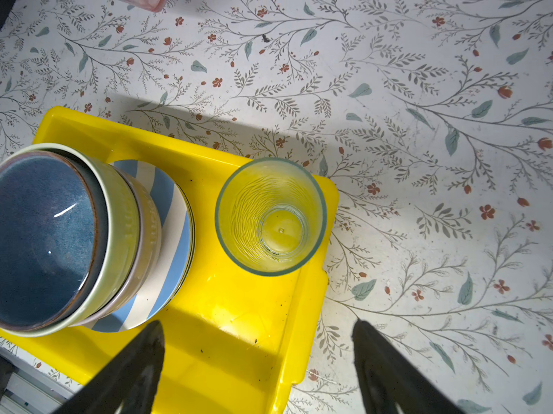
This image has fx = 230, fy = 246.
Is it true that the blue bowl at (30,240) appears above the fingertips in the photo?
Yes.

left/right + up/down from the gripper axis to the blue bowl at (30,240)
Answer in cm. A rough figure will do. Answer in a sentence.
The gripper should go 24 cm to the left and 5 cm down.

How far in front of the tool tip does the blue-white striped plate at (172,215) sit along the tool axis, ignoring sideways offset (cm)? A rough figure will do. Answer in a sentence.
Moving straight along its axis, the tool tip reaches the level of the blue-white striped plate at (172,215) after 19 cm.

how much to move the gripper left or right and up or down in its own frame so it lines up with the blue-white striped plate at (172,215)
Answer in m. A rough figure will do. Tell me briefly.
Move 0.11 m to the left and 0.06 m down.

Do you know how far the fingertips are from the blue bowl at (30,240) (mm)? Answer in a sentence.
The blue bowl at (30,240) sits 278 mm from the gripper's fingertips.

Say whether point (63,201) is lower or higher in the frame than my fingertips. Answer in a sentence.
In the frame, point (63,201) appears higher than the fingertips.

